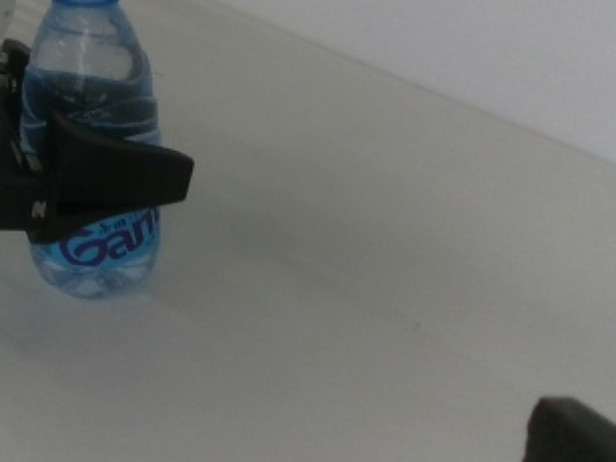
nearest pick (the surface at 592,1, the surface at 324,304) ... the surface at 324,304
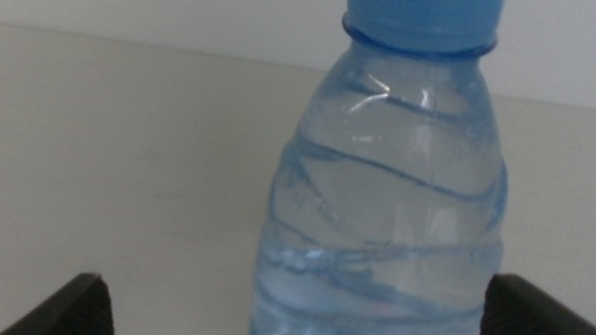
nearest pick (the surface at 77,133, the surface at 58,201) ... the surface at 58,201
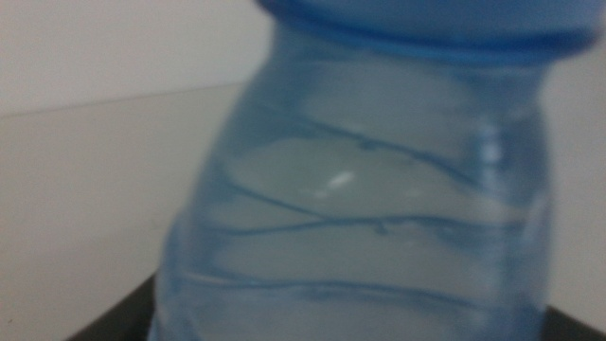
nearest pick (the surface at 415,299, the surface at 523,20) ... the surface at 415,299
